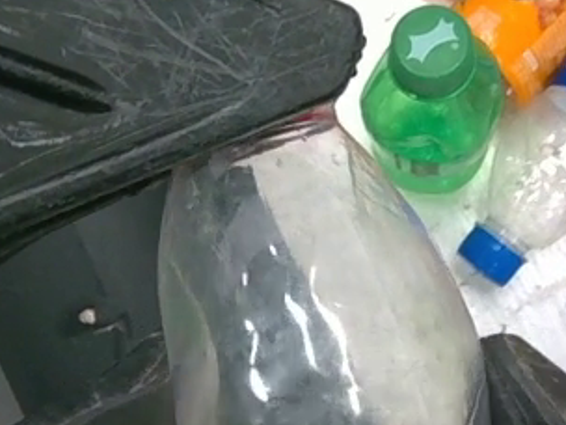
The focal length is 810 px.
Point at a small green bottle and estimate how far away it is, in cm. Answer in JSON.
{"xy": [431, 101], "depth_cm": 29.8}
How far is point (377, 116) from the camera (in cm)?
32.8
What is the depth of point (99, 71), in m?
0.107
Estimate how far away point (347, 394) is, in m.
0.117
